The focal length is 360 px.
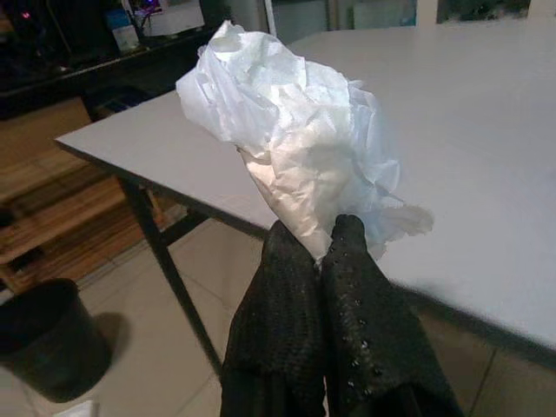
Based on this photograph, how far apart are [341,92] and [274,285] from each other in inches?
2.08

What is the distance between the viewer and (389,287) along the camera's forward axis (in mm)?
68

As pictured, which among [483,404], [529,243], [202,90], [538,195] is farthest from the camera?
[483,404]

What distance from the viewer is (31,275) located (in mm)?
1277

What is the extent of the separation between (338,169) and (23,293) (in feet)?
3.90

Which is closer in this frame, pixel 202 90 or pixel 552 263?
pixel 202 90

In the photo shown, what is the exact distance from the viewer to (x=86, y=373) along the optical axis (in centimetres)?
94.5

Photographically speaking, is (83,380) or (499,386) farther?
(83,380)

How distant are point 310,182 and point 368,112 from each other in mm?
29

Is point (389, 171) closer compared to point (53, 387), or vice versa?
point (389, 171)

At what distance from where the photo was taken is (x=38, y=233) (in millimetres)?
1202

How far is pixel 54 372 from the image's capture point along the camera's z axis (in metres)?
0.87

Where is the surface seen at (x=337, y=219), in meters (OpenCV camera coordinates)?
(0.015, 0.003, 0.090)

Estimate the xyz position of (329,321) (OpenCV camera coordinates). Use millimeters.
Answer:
(9, 21, 64)

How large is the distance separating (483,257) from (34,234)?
137.4cm

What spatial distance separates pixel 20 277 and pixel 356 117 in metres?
1.49

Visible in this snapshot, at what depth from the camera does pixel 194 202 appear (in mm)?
317

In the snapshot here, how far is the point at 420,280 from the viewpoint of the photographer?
7.48 inches

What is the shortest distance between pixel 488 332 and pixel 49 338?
949 millimetres

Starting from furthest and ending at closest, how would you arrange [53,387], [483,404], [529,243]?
[53,387] > [483,404] > [529,243]

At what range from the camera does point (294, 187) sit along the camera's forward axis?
0.08 m

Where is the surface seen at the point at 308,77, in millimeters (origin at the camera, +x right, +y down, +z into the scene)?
(8, -34, 91)

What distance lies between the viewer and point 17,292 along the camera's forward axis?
1167 mm
